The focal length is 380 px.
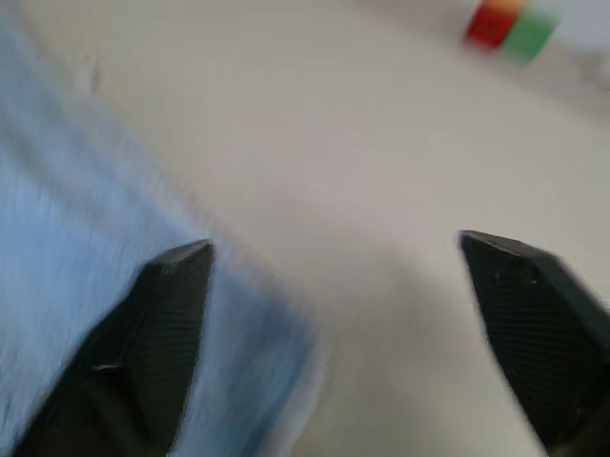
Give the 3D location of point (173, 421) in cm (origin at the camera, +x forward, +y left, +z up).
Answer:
(7.2, 2.5, -3.7)

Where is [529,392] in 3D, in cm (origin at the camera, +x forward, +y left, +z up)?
(7.2, -4.4, -3.2)

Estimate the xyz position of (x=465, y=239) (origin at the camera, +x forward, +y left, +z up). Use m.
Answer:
(0.100, -0.044, -0.003)

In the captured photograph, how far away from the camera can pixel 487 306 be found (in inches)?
3.47

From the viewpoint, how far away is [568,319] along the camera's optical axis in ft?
0.21

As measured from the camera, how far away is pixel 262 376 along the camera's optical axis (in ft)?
0.45

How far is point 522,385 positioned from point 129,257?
14.7 cm

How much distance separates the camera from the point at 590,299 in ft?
0.21

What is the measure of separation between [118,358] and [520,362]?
74 millimetres

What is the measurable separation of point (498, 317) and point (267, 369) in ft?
0.28

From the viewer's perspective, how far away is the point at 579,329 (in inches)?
2.39

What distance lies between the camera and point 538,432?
0.229 ft

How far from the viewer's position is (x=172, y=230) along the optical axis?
0.572 feet

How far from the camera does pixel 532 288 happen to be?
0.235 ft

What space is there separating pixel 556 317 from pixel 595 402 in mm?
14

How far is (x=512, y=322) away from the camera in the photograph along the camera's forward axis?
0.08 metres
